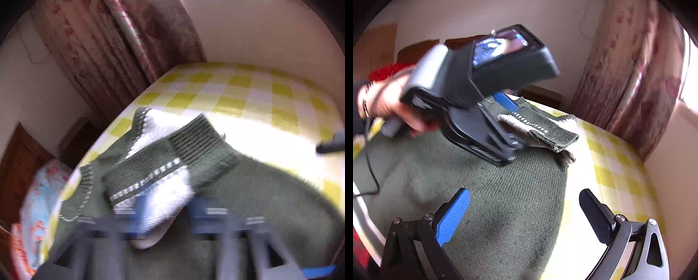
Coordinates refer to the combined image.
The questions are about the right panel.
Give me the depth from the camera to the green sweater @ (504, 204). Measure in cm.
16.6 cm

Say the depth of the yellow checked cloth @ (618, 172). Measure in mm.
297 mm

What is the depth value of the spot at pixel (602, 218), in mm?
67 mm

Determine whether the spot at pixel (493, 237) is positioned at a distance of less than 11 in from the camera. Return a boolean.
True

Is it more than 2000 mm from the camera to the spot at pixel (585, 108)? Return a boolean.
False

